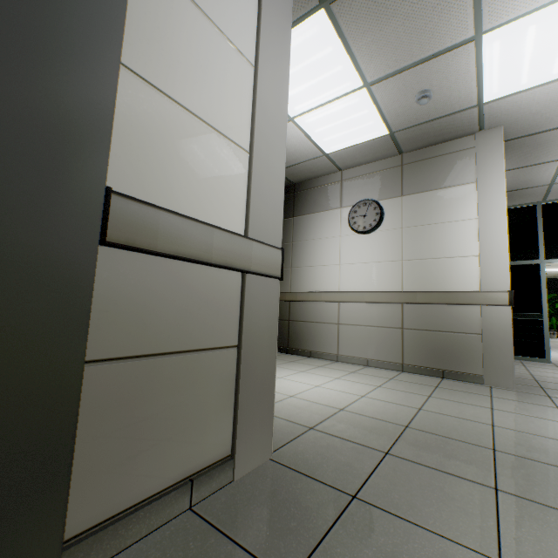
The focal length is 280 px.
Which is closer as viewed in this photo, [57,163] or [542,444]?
[57,163]

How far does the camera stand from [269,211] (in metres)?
1.56

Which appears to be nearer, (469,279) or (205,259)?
(205,259)

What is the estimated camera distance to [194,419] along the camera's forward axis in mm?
1157

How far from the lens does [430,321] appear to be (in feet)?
12.6

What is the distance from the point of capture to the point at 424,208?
4.07 meters

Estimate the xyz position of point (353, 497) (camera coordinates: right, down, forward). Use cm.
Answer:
(32, 95, 121)

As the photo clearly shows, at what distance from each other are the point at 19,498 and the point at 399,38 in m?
3.71

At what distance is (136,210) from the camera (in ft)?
3.09

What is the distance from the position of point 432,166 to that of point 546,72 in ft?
4.60

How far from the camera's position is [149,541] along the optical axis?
939mm

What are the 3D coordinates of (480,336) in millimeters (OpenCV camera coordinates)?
(2535, 728, 3504)

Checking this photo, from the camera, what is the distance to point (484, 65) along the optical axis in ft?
9.07

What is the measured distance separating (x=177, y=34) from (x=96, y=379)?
135 centimetres

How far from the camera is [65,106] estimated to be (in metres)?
0.76

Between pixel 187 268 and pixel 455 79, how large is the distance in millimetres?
3532

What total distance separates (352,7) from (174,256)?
8.77 ft

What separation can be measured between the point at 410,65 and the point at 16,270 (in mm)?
3605

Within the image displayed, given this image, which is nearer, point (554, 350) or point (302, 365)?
point (302, 365)

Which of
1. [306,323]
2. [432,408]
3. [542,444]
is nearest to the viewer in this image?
[542,444]

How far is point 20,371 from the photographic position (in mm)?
673

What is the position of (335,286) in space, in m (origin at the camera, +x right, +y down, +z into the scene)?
(0.96, 0.13, 4.76)

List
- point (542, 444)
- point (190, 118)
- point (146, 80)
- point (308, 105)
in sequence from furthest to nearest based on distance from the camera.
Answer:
point (308, 105), point (542, 444), point (190, 118), point (146, 80)
